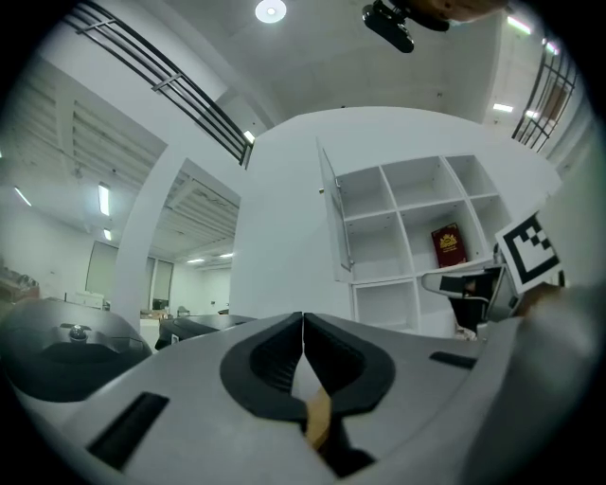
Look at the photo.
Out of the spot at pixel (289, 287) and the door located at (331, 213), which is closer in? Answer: door located at (331, 213)
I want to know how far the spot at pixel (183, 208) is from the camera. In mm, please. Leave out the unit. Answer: 2018
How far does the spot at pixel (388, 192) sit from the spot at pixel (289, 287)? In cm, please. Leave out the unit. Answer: 90
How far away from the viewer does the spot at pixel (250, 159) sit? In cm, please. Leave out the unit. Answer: 198
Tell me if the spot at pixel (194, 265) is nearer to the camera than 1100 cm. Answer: yes
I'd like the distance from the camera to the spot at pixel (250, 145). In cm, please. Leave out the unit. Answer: 221
